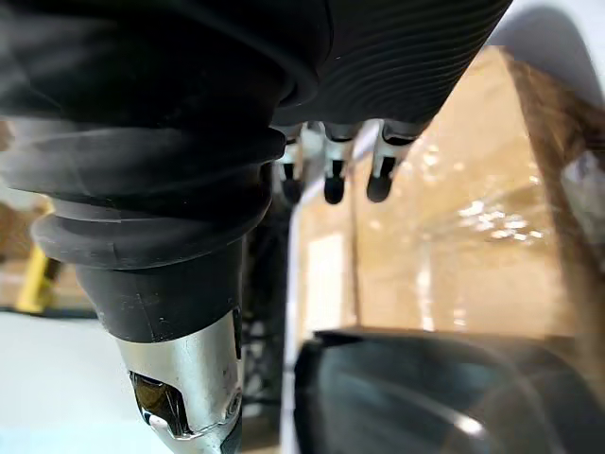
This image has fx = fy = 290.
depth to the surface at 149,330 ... 7.3 centimeters
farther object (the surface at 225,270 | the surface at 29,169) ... the surface at 225,270
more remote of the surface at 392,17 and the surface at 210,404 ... the surface at 210,404
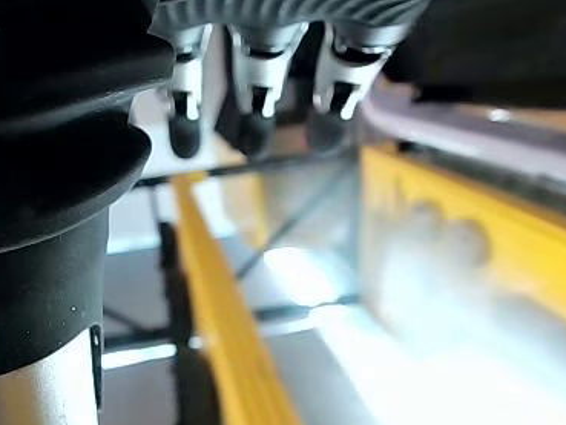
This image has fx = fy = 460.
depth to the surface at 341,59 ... 16.1 centimeters
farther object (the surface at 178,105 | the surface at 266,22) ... the surface at 178,105
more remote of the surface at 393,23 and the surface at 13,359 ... the surface at 393,23
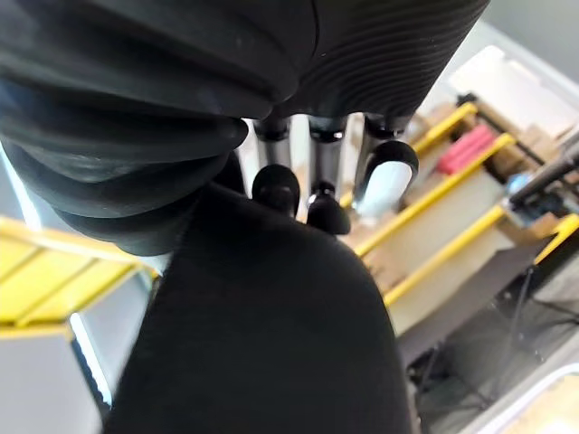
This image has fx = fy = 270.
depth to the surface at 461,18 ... 6.6 centimeters
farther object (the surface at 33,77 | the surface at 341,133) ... the surface at 341,133
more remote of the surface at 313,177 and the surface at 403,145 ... the surface at 313,177
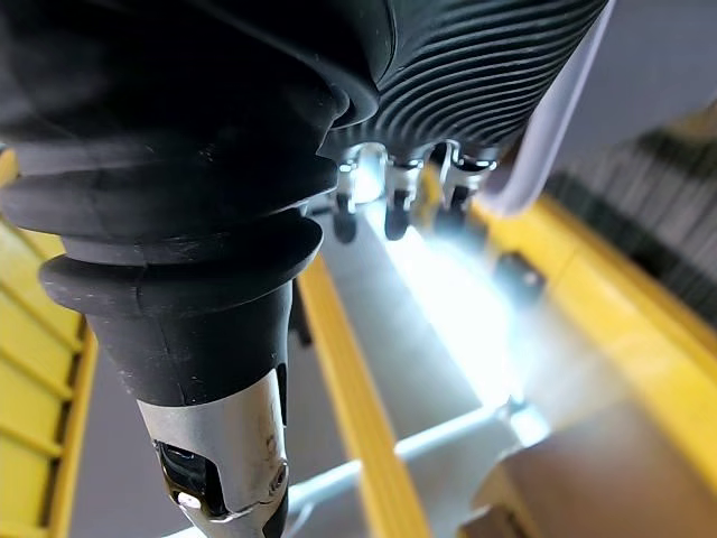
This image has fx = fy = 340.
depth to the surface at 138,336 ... 6.6 centimeters
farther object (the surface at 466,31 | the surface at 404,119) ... the surface at 404,119
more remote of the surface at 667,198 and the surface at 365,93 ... the surface at 667,198
